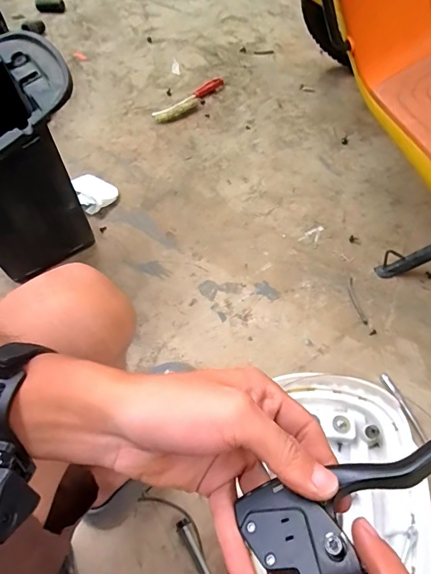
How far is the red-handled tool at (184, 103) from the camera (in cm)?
111.4
